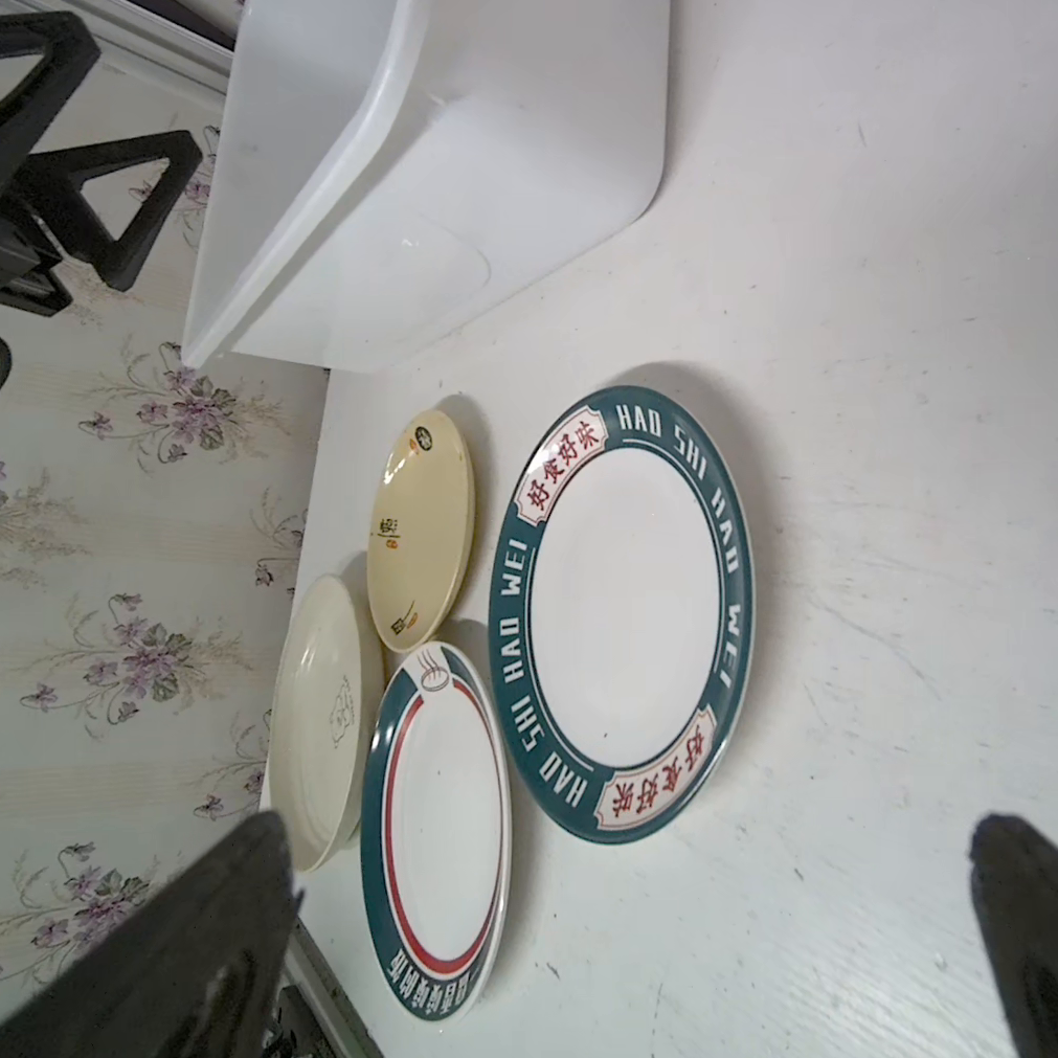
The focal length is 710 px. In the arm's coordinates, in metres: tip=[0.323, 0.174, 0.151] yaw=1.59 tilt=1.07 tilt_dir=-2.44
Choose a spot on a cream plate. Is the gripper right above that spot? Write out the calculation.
Cream plate: pixel (420, 530)
Where the gripper would land: (1044, 767)
Gap right in the picture ~ -0.388 m
Gap up in the picture ~ 0.110 m
Picture right, in the arm's axes = (cos(yaw), sin(yaw)) = (cos(1.59), sin(1.59)) = (-0.019, 1.000)
Picture up, in the arm's axes = (-sin(yaw), cos(yaw)) = (-1.000, -0.019)
Move = gap right * picture right + gap up * picture up = -0.388 * (-0.019, 1.000) + 0.110 * (-1.000, -0.019) = (-0.103, -0.390) m
Target = tip + move = (0.323, 0.174) + (-0.103, -0.390) = (0.220, -0.216) m
Length of the move = sqrt((-0.103)**2 + (-0.390)**2) = 0.403 m
Lined up (within 0.02 m)? 0.403 >= 0.02, so no
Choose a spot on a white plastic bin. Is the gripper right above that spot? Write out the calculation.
White plastic bin: pixel (448, 81)
Where the gripper would land: (1044, 767)
Gap right in the picture ~ -0.126 m
Gap up in the picture ~ 0.218 m
Picture right, in the arm's axes = (cos(yaw), sin(yaw)) = (cos(1.59), sin(1.59)) = (-0.019, 1.000)
Picture up, in the arm's axes = (-sin(yaw), cos(yaw)) = (-1.000, -0.019)
Move = gap right * picture right + gap up * picture up = -0.126 * (-0.019, 1.000) + 0.218 * (-1.000, -0.019) = (-0.216, -0.130) m
Target = tip + move = (0.323, 0.174) + (-0.216, -0.130) = (0.107, 0.044) m
Length of the move = sqrt((-0.216)**2 + (-0.130)**2) = 0.252 m
Lined up (within 0.02 m)? 0.252 >= 0.02, so no
